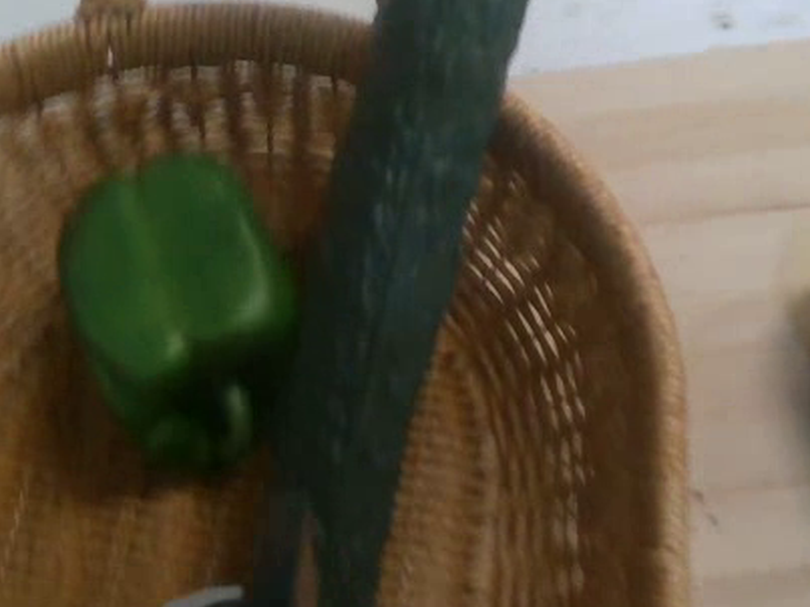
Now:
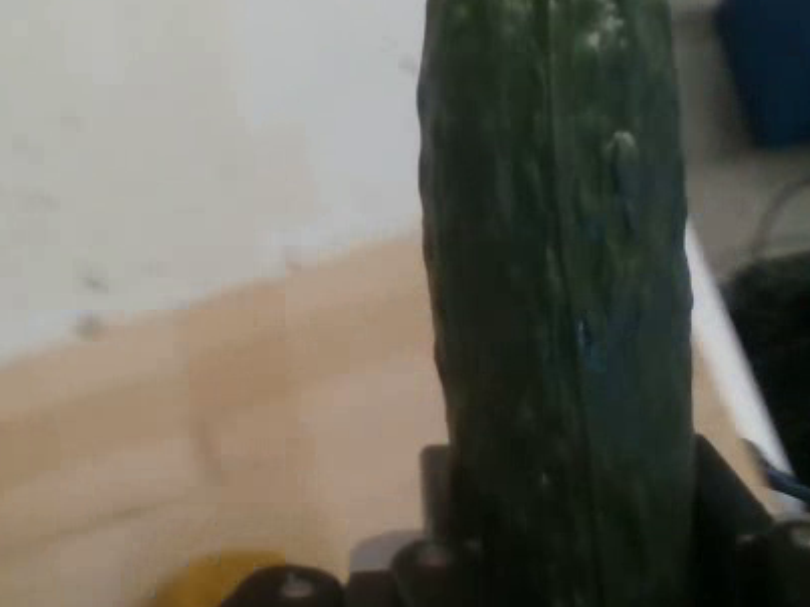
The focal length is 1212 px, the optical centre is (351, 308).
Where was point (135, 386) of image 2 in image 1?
[780, 100]
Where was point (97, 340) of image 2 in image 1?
[739, 58]
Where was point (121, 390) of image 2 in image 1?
[765, 102]
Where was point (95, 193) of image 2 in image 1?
out of view
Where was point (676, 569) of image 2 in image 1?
out of view
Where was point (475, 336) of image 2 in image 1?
moved
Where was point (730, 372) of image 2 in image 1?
out of view
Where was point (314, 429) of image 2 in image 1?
out of view
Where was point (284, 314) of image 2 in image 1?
out of view
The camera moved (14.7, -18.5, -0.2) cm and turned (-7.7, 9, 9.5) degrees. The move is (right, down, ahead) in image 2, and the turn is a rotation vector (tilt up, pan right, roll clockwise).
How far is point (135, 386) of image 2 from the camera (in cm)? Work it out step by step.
Match in image 1: (780, 100)
Lens distortion: small
Without the rotation = (780, 100) rotated by (7.7, -9, -9.5) degrees = (535, -113)
Parallax in y = -113 - 386 = -499 px
Pixels from centre = -113 - 308 = -421 px
Depth = (focal length × move down - pixels from centre × move ahead) / parallax = (1212 × (-18.5) - (-421) × (-0.2)) / (-499) = (-22422 - 84.2) / (-499) = -22506.2 / (-499) = 45.1 cm
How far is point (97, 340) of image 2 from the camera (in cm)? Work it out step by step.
Match in image 1: (739, 58)
Lens distortion: small
Without the rotation = (739, 58) rotated by (7.7, -9, -9.5) degrees = (490, -152)
Parallax in y = -152 - 340 = -492 px
Pixels from centre = -152 - 308 = -460 px
Depth = (focal length × move down - pixels from centre × move ahead) / parallax = (1212 × (-18.5) - (-460) × (-0.2)) / (-492) = (-22422 - 92) / (-492) = -22514 / (-492) = 45.8 cm
